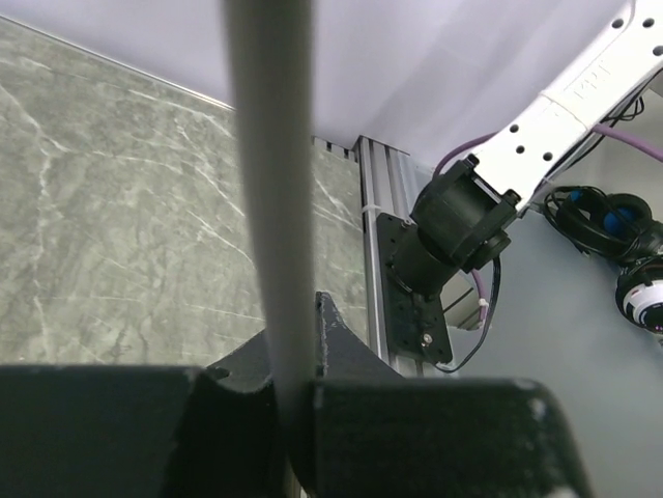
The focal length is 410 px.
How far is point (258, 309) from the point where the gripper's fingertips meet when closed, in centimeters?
21.6

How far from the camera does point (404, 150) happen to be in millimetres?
676

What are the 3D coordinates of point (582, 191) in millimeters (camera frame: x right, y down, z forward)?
(490, -117, 780)

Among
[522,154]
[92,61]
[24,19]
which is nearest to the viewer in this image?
[522,154]

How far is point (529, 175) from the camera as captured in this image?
33.0 centimetres

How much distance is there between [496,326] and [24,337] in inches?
17.79

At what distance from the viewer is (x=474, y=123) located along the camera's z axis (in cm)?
64.0

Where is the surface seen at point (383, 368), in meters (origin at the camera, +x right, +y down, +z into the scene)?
(0.011, 0.023, 0.079)

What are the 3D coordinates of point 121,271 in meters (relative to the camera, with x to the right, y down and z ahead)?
(-0.168, 0.016, 0.325)

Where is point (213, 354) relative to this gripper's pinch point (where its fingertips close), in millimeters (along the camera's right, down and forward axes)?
(-84, 61, 162)

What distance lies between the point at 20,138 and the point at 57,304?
189mm

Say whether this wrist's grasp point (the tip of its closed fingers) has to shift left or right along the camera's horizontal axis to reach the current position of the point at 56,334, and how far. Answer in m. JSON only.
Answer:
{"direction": "left", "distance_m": 0.180}

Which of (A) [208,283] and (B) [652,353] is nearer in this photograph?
(A) [208,283]

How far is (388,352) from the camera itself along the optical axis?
1.264ft

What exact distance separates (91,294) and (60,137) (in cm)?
18.8

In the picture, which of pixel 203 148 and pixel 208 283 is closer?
pixel 208 283

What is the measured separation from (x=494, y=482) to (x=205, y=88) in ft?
2.14

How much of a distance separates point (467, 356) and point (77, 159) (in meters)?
0.42

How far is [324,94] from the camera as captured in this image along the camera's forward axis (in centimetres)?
60.7

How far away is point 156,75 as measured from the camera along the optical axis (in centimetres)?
57.4

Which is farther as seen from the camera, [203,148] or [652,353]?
[652,353]

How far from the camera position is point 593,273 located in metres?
0.68

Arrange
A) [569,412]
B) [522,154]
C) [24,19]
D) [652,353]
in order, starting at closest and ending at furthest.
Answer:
[522,154] < [569,412] < [24,19] < [652,353]

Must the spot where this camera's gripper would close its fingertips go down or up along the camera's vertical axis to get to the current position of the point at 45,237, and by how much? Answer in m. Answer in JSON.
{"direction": "up", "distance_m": 0.029}

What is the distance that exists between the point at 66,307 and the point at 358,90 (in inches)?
18.90

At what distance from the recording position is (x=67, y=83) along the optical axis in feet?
1.47

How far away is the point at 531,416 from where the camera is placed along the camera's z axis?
0.03m
